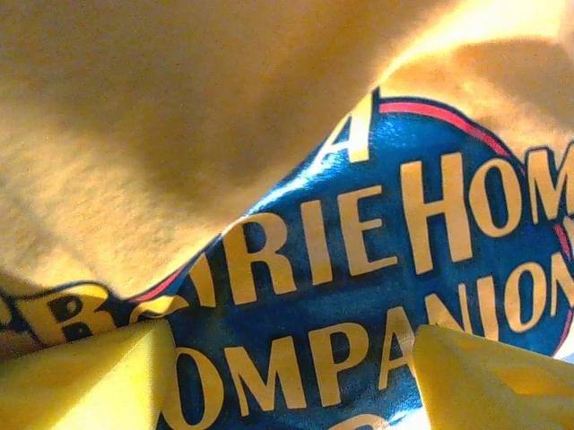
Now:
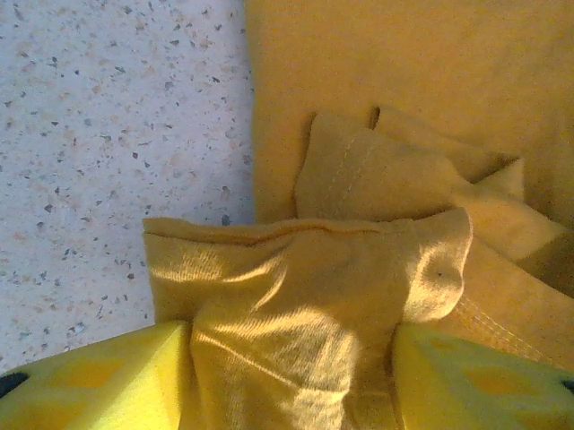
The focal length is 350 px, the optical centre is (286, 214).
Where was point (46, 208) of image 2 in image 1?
out of view
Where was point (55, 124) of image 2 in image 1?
out of view
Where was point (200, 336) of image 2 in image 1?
moved
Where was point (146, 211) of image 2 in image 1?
out of view
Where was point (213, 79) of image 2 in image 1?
out of view
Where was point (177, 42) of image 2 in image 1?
out of view
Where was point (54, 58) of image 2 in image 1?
out of view
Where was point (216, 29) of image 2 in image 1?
out of view
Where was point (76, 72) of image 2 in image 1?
out of view
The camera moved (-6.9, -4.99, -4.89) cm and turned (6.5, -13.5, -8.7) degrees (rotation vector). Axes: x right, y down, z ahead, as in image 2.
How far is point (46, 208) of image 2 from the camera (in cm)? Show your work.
In image 1: out of view, so can't triangulate
Depth ~ 12.6 cm
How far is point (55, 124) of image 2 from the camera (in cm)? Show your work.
In image 1: out of view, so can't triangulate
Depth ~ 12.4 cm
